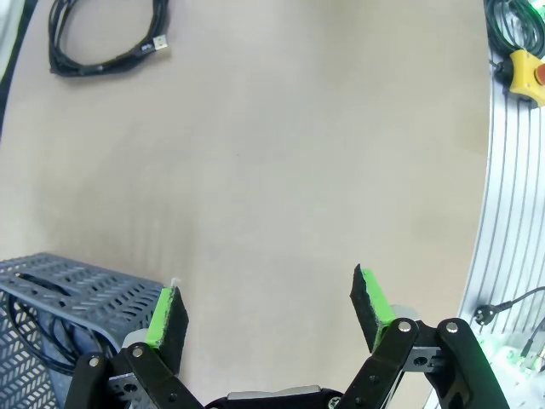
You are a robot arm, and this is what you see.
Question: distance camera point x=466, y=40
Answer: Measured from the camera, point x=466, y=40 is 25.6 cm away.

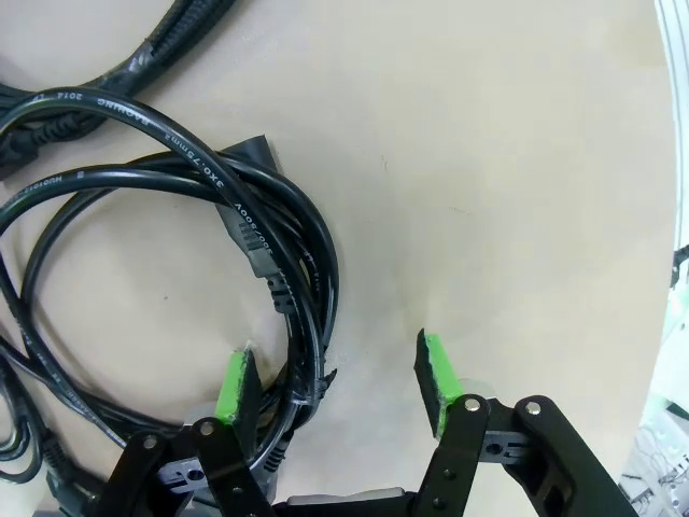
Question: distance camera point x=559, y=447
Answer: Measured from the camera, point x=559, y=447 is 8.0 cm away.

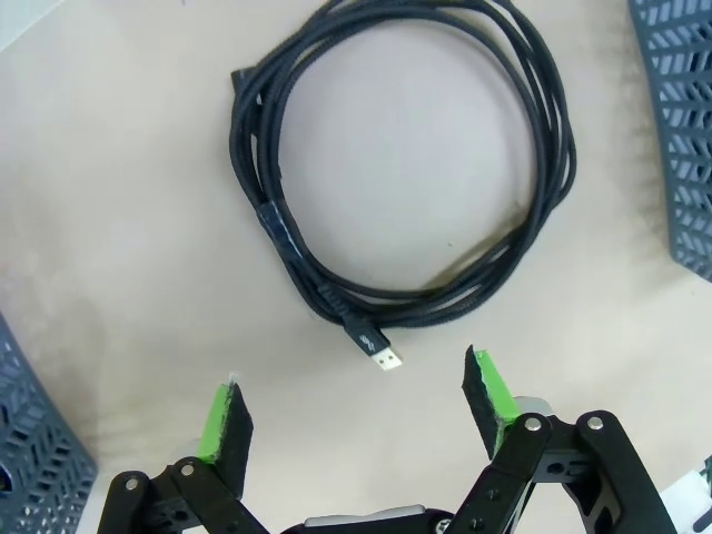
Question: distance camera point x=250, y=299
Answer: Measured from the camera, point x=250, y=299 is 20.7 cm away.

